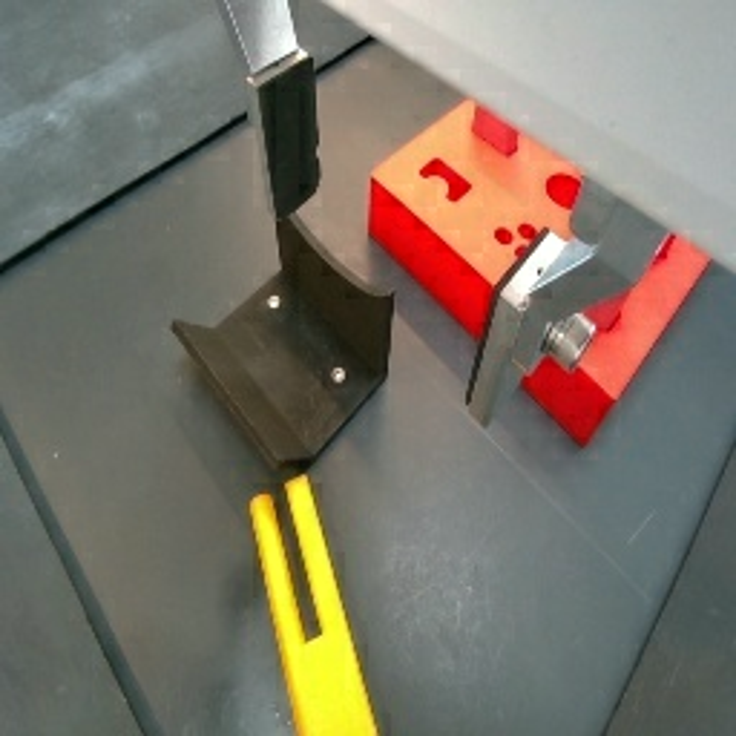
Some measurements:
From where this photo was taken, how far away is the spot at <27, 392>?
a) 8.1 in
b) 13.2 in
b)

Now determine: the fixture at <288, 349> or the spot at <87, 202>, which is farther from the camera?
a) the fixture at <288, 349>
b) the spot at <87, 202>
b)

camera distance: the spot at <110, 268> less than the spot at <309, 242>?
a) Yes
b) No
b)

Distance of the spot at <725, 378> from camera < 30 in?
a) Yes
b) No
a)

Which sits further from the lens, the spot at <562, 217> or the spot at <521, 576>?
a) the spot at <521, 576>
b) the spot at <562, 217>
b)

